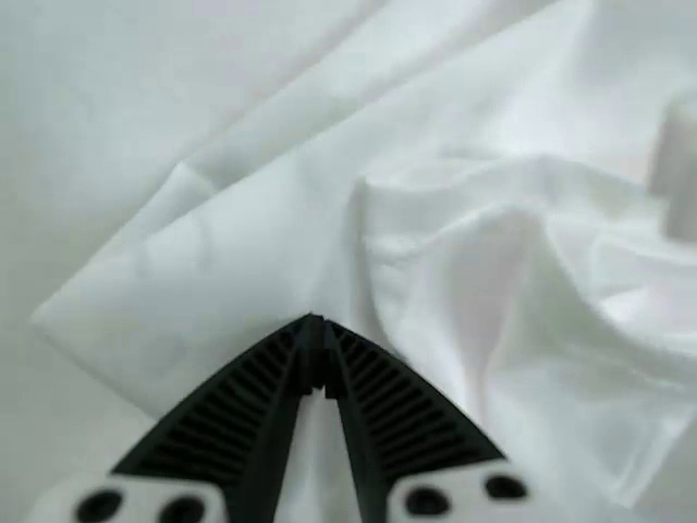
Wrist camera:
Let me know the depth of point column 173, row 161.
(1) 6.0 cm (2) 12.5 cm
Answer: 2
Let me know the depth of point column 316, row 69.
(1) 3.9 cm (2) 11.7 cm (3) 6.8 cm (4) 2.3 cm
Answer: 2
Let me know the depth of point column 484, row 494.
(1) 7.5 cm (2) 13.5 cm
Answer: 1
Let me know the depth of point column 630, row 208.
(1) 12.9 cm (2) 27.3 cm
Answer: 1
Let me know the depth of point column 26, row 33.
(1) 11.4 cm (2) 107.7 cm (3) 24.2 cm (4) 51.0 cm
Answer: 1
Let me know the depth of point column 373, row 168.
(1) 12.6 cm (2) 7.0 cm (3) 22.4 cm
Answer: 1
